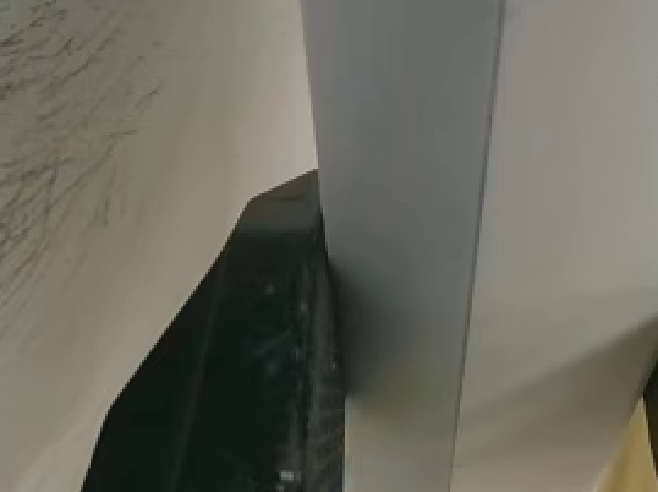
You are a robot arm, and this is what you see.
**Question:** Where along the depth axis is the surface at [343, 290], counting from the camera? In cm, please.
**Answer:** 7.7 cm

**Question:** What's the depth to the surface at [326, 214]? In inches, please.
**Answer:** 2.8 in

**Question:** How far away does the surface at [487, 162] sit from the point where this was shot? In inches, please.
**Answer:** 2.4 in

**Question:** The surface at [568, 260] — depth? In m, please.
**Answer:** 0.067 m

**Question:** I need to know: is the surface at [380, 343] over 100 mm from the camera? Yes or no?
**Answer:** No

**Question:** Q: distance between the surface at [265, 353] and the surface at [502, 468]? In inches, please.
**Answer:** 1.4 in

